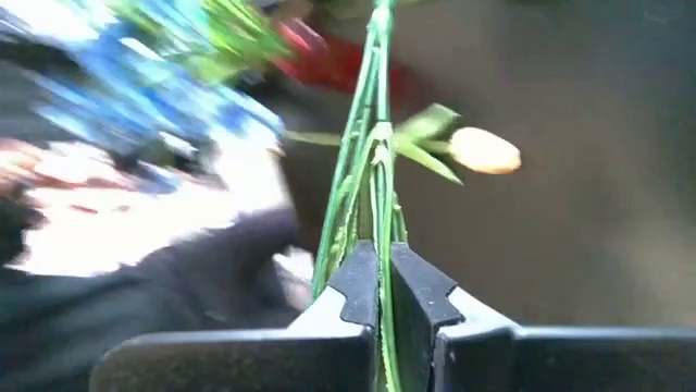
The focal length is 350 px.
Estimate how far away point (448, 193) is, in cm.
36.7
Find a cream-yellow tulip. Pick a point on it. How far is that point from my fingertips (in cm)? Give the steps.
Where the fingertips would meet: at (388, 256), depth ≈ 10.9 cm
Cream-yellow tulip: at (484, 150), depth ≈ 34.0 cm
Ahead = object depth − fingertip depth = 34.0 − 10.9 = 23.1 cm
Right of the fingertips ≈ 11.5 cm
Down from the fingertips ≈ -6.2 cm
Distance = √(ahead² + right² + down²) = √(23.1² + 11.5² + (-6.2)²) = 26.5 cm
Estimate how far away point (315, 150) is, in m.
0.49
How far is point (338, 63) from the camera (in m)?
0.39
